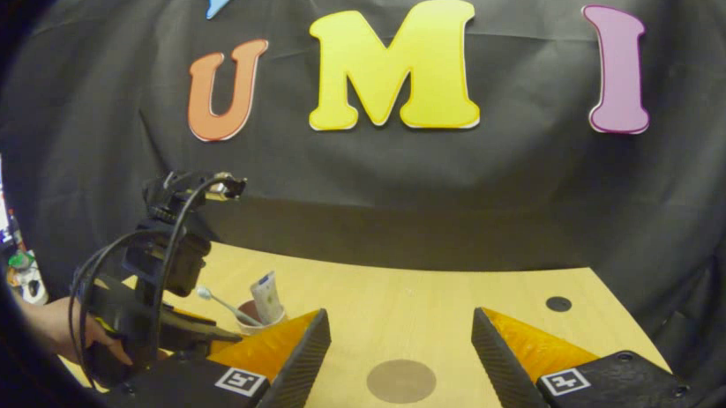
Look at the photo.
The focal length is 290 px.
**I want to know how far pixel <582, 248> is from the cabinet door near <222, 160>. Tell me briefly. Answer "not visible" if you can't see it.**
not visible

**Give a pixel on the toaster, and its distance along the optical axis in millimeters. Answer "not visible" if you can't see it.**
not visible

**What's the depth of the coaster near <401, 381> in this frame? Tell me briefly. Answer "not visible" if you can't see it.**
305 mm, roughly.

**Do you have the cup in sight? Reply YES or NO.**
YES

